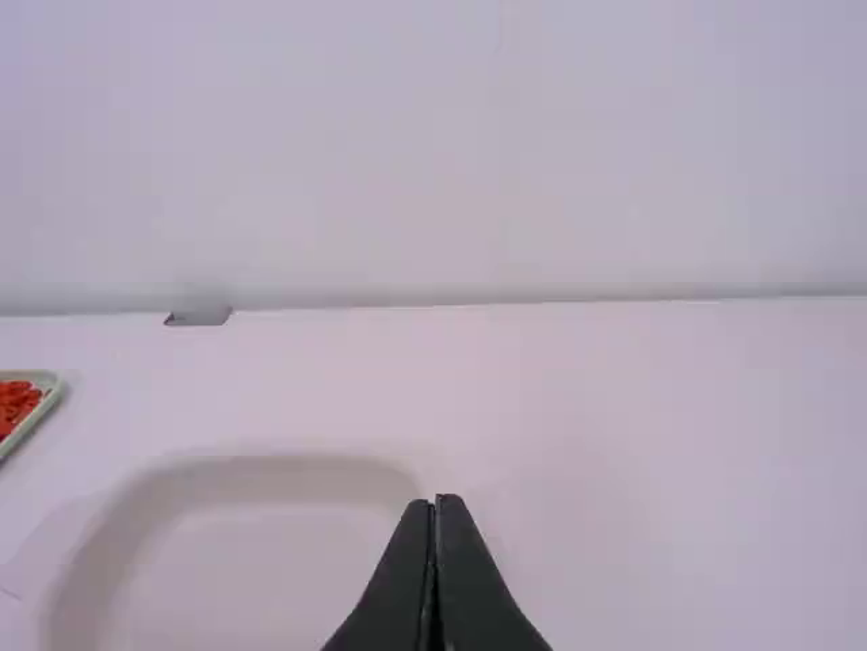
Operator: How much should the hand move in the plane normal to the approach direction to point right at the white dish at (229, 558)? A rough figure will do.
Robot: 120 millimeters to the left; 177 millimeters down.
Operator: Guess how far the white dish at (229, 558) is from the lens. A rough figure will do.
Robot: 303 millimeters.
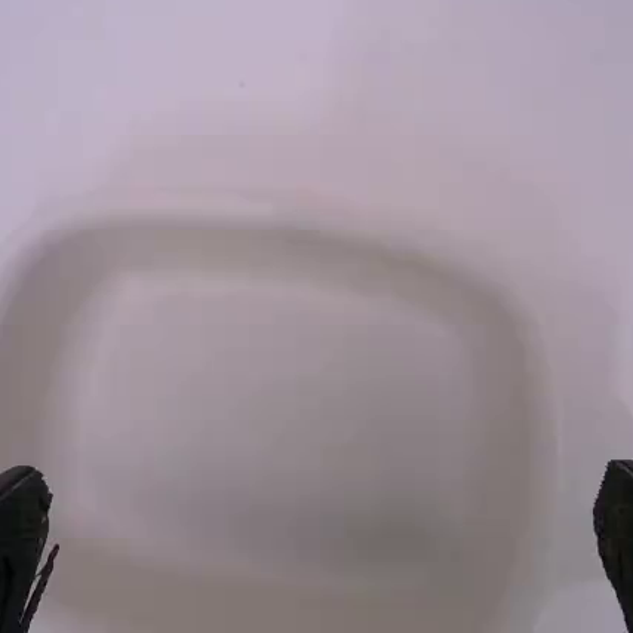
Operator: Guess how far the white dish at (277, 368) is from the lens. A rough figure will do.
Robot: 220 millimeters.
